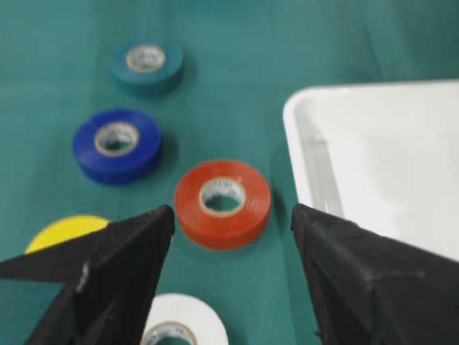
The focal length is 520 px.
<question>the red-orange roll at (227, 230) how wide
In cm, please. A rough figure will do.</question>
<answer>Somewhere near 7 cm.</answer>
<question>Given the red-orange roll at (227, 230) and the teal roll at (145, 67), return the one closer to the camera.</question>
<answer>The red-orange roll is nearer the lens.</answer>
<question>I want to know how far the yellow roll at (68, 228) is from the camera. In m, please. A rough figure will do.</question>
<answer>I'd estimate 0.38 m.</answer>
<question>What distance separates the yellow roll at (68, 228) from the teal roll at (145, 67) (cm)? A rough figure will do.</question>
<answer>It comes to 20 cm.</answer>
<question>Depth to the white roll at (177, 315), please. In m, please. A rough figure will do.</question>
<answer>Its depth is about 0.34 m.</answer>
